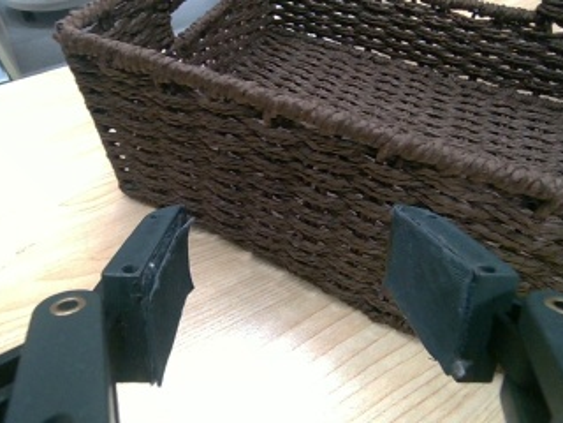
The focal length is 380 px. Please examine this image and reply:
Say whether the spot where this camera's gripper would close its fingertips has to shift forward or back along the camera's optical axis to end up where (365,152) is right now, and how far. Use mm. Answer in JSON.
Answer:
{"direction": "forward", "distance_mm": 50}

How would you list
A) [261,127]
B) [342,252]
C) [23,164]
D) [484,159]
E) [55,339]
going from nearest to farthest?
1. [55,339]
2. [484,159]
3. [261,127]
4. [342,252]
5. [23,164]

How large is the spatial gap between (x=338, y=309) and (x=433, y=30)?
0.876 ft

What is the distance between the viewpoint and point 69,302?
65 mm

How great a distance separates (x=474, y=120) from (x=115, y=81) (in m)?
0.27

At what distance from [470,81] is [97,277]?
0.34m

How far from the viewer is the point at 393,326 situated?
0.715 feet

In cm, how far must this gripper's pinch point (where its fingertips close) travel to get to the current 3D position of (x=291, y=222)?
9.3

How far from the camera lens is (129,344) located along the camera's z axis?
0.229ft

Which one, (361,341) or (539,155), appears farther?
(539,155)

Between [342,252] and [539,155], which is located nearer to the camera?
[342,252]

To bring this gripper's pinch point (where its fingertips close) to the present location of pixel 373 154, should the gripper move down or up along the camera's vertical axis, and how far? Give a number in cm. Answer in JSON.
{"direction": "up", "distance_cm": 3.1}

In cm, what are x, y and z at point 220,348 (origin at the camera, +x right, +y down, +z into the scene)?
(-3.3, 7.4, 20.6)

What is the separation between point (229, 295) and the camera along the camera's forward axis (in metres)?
0.23

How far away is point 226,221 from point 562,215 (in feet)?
0.53

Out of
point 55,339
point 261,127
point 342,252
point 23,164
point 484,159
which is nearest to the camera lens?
point 55,339

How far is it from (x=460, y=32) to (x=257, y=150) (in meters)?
0.26

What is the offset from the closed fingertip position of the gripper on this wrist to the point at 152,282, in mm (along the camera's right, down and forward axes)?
(-25, 6, -42)

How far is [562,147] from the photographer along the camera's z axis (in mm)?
300

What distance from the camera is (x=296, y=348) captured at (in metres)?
0.21

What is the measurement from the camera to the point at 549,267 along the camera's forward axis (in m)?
0.17

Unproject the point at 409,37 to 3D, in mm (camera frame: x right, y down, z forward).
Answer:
(115, -158, 357)

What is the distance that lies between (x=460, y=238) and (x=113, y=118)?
200mm

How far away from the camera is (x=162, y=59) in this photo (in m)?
0.18

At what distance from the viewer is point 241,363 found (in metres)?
0.20

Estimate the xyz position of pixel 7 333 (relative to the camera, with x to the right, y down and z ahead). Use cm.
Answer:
(-15.4, 6.9, 20.1)
